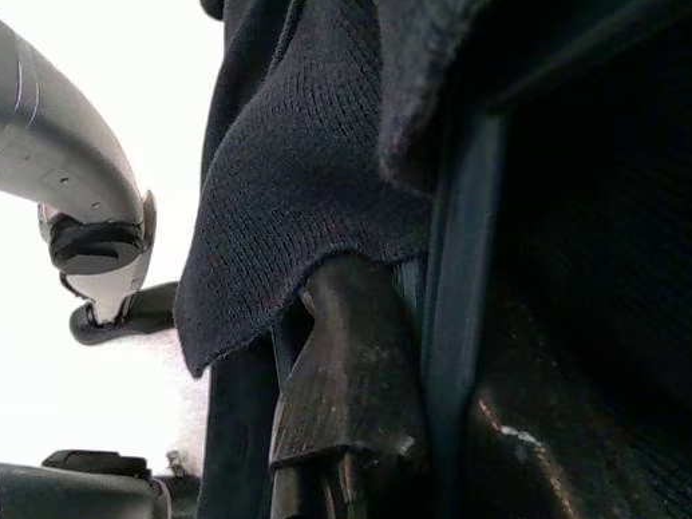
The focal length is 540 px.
> Of the surface at (151, 392) and the surface at (625, 310), which one is farther from the camera?
surface at (151, 392)
> Of the surface at (166, 357) and the surface at (601, 182), which one is farther from the camera?
surface at (166, 357)
> Of the surface at (35, 297) and the surface at (169, 518), which one is farther from the camera?
surface at (35, 297)
> Find the distance between the surface at (230, 309) and the camera. I need it in centimeters.
10.5
